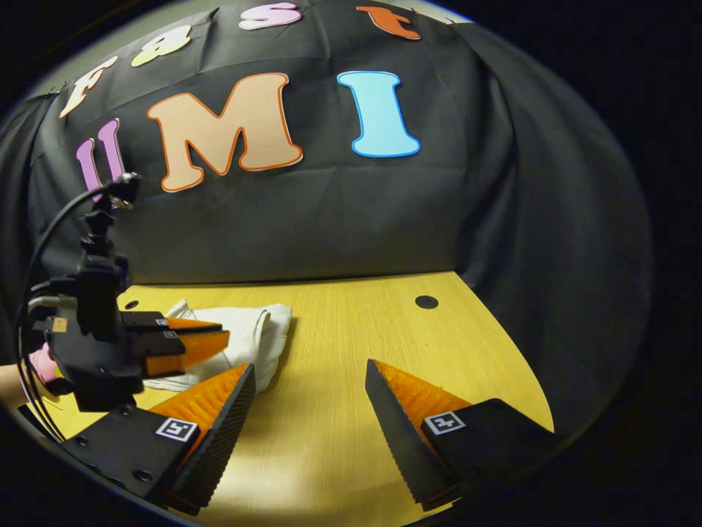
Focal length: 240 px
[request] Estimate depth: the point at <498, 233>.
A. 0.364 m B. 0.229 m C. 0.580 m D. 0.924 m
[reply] C
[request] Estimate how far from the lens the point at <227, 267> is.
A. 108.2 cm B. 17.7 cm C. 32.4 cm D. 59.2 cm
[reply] D
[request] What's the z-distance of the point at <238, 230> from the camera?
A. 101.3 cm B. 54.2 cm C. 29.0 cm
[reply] B
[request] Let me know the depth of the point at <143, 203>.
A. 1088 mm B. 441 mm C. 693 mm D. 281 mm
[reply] B
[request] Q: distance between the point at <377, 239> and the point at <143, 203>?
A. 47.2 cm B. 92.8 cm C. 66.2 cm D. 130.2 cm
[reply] C
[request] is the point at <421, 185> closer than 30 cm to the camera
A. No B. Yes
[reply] A
